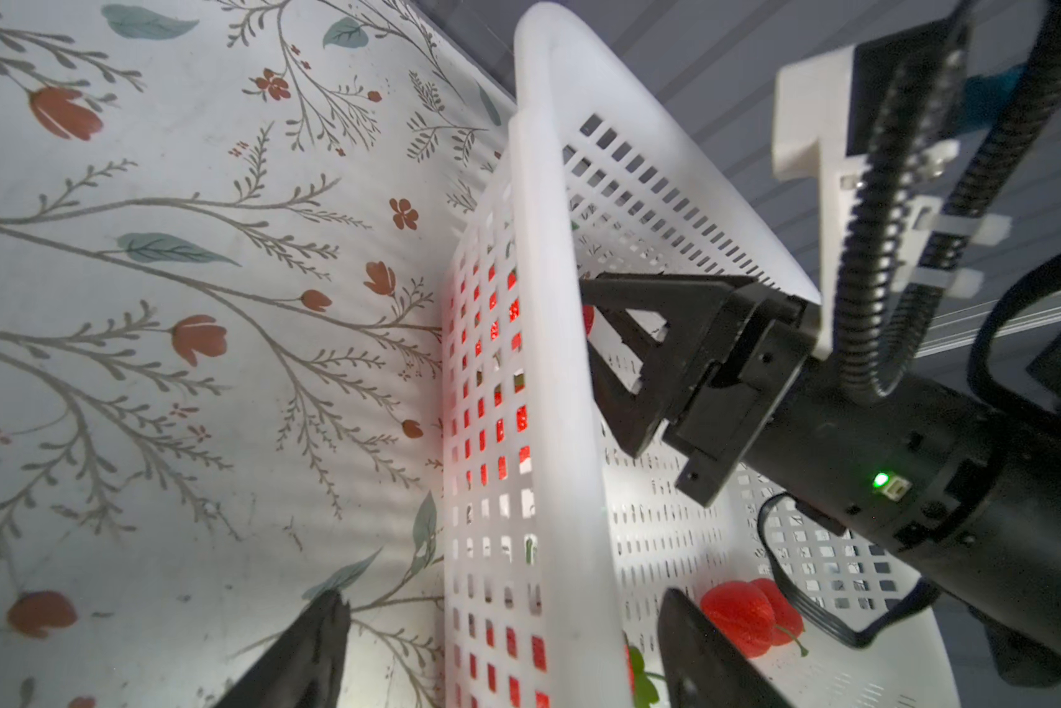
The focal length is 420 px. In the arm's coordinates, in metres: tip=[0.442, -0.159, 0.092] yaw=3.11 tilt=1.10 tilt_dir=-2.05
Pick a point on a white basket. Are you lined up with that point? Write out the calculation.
White basket: pixel (634, 547)
Going straight down, the gripper lands at: (500, 609)
Offset right in the image ≈ 0.162 m
Offset up in the image ≈ 0.026 m
Image right, in the arm's axes = (cos(yaw), sin(yaw)) = (cos(3.11), sin(3.11)) = (-1.000, 0.032)
Image up, in the arm's axes = (-sin(yaw), cos(yaw)) = (-0.032, -1.000)
Move = offset right × image right + offset up × image up = 0.162 × (-1.000, 0.032) + 0.026 × (-0.032, -1.000) = (-0.163, -0.021) m
Target = tip + move = (0.442, -0.159) + (-0.163, -0.021) = (0.279, -0.180) m
Length of the move = √((-0.163)² + (-0.021)²) = 0.164 m
Lined up (within 0.02 m)? 0.164 ≥ 0.02, so no
